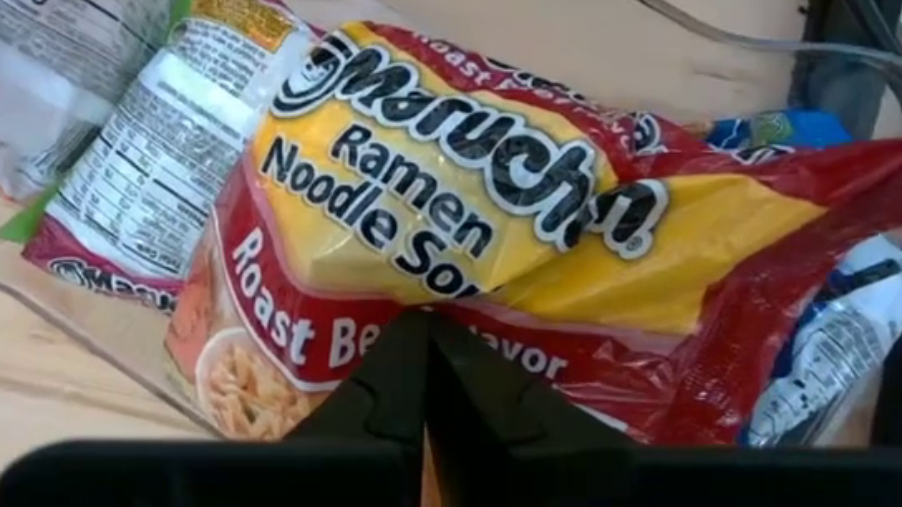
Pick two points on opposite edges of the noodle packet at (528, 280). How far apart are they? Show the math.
Physical size ≈ 13.2 cm
Endpoints: (212, 209), (785, 339)
Size in pixels = √((785 − 212)² + (339 − 209)²) = 588 px
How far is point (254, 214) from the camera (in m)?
0.119
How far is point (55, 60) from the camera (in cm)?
14.4
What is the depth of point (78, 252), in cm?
15.8
